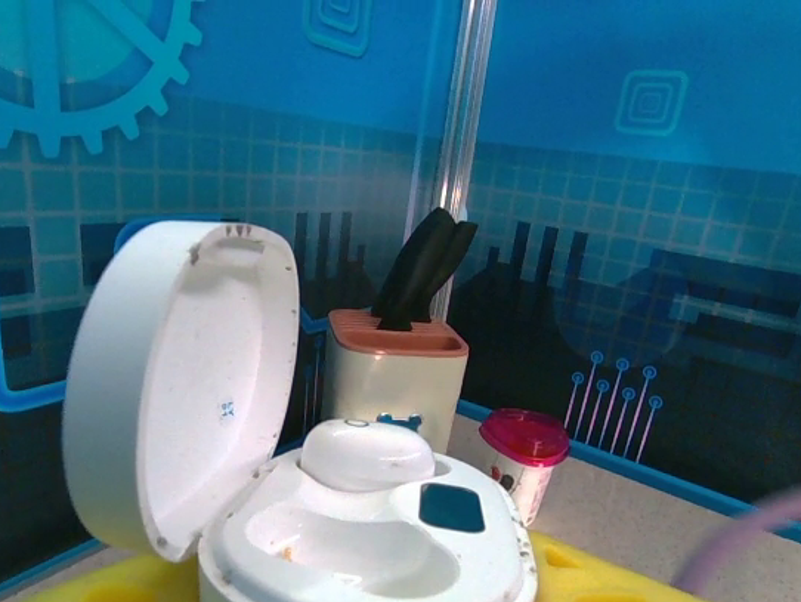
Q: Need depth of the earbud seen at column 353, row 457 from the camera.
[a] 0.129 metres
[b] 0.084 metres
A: b
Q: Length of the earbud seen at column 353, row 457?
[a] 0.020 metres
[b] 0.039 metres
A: a
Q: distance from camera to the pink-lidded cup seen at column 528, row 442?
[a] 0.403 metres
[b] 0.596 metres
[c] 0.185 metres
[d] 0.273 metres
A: b
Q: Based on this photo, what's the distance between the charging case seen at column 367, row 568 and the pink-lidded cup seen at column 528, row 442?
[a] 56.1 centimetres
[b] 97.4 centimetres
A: a
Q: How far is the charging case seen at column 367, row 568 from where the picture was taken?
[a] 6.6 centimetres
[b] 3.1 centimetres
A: a
